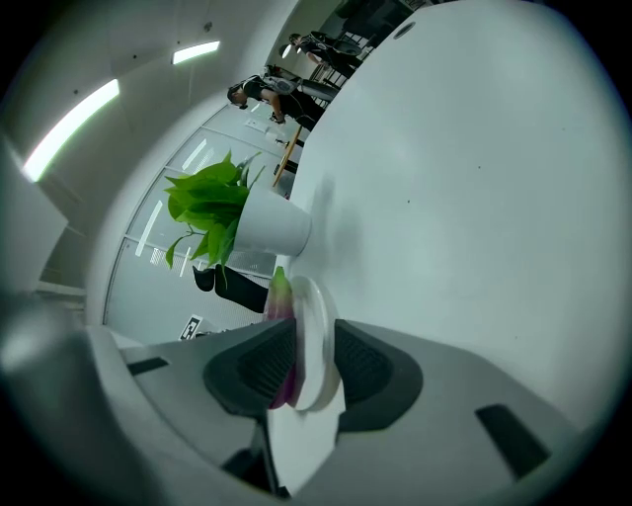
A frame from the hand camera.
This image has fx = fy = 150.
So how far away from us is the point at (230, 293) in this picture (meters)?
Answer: About 1.139 m.
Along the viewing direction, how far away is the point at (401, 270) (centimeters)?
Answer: The depth is 8.7 cm.
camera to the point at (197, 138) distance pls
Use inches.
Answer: 71.3 in or so.
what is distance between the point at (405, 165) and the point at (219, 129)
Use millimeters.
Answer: ~3449 mm
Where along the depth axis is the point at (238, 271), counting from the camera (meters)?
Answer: Its depth is about 1.870 m.
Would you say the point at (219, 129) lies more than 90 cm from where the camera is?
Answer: Yes
